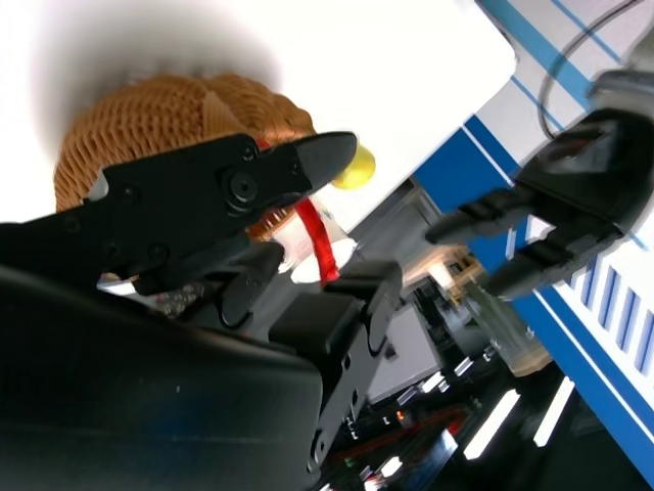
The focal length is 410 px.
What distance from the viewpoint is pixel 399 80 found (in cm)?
52.9

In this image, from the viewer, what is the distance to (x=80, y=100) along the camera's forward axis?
28.6cm

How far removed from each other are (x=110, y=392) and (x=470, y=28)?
1.818 feet

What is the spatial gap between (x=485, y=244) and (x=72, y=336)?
105.6 centimetres

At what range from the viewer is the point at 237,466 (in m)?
0.090

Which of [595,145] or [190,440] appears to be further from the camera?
[595,145]

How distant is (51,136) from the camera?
0.984ft

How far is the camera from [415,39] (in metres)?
0.458

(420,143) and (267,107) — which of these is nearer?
(267,107)

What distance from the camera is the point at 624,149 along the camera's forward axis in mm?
292

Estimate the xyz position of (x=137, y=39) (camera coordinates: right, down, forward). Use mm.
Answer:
(-130, -141, 269)

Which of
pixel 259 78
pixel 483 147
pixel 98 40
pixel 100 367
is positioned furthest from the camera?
pixel 483 147

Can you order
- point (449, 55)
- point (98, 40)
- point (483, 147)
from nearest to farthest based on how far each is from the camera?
1. point (98, 40)
2. point (449, 55)
3. point (483, 147)

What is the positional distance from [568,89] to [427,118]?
0.447 meters

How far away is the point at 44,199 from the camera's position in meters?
0.354

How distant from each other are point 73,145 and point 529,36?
106.7cm

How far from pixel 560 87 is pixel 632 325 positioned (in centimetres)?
55.4

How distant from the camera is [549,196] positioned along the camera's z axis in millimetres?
322

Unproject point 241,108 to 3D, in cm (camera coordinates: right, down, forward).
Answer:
(-6.4, -10.1, 29.2)

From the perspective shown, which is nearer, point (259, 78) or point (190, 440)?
point (190, 440)

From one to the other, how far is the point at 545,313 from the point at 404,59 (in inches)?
28.01

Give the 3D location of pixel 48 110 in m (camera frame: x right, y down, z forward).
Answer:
(-0.197, -0.096, 0.279)

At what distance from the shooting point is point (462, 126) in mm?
1094
